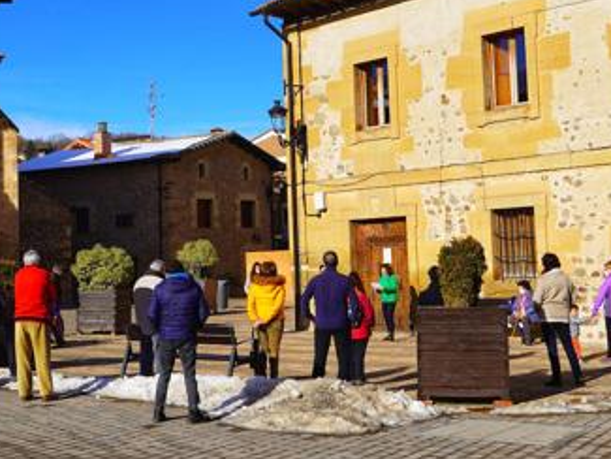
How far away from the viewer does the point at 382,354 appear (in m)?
14.6

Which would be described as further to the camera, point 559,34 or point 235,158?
point 235,158

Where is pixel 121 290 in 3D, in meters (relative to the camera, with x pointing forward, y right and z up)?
(19.20, -4.03, -1.34)

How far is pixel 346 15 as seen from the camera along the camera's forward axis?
19.1 metres

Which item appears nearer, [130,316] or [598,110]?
[598,110]

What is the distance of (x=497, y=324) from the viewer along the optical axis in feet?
30.3

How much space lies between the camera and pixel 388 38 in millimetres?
18423

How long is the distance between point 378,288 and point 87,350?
578 cm

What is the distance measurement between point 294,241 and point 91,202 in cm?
1914

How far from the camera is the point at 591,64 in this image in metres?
15.7

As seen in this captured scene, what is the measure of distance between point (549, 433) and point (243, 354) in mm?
7153

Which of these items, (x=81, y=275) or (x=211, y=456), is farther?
(x=81, y=275)

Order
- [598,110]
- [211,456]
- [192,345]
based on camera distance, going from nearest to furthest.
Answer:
1. [211,456]
2. [192,345]
3. [598,110]

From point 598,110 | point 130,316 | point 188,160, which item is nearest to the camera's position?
point 598,110

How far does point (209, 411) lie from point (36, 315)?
2.30 m

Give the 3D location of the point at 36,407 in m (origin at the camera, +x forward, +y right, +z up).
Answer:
(9.65, -2.96, -1.96)

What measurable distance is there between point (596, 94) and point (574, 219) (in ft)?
7.07

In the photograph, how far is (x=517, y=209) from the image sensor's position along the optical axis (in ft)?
54.9

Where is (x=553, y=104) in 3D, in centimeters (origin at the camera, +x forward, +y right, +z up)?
(1611, 437, 222)

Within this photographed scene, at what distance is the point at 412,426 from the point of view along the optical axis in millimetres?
8558

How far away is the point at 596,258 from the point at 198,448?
10.1m

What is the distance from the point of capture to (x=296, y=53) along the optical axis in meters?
20.2

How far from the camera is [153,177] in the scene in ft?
115
